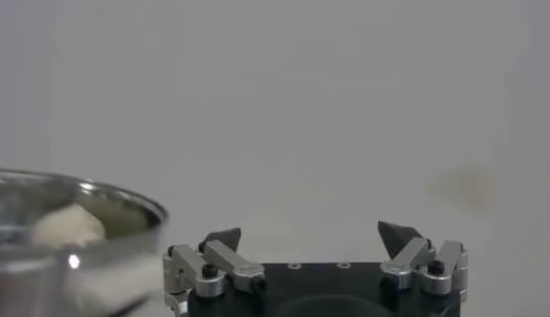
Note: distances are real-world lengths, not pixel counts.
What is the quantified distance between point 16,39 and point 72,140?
289 millimetres

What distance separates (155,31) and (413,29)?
51.7 centimetres

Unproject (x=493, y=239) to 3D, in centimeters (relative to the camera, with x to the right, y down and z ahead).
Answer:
(35.0, 12.9, 52.8)

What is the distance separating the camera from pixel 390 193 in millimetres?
568

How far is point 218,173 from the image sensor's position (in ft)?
2.115

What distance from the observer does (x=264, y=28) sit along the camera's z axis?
26.42 inches

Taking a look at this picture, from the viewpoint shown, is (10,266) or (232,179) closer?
(10,266)

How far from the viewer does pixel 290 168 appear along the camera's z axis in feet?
2.003

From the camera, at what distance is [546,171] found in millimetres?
517

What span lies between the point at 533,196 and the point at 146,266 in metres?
0.566

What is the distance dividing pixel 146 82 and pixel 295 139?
0.345 meters

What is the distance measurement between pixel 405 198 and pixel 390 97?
17.4 cm

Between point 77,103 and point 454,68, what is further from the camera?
point 77,103

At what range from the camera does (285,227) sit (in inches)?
23.81

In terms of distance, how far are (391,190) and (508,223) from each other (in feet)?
0.623

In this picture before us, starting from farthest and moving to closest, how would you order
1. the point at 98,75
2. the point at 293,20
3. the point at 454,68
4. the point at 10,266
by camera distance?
the point at 98,75
the point at 293,20
the point at 454,68
the point at 10,266

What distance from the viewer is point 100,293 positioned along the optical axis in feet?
0.825

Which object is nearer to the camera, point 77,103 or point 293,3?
point 293,3

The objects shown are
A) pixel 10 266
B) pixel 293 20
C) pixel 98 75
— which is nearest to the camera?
pixel 10 266

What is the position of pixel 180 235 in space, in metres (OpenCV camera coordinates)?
(-0.176, 0.143, 0.657)

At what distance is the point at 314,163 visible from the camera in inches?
23.68

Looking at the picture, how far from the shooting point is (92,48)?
761mm

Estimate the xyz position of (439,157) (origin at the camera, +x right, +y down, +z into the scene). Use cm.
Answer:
(27.3, -0.1, 55.4)
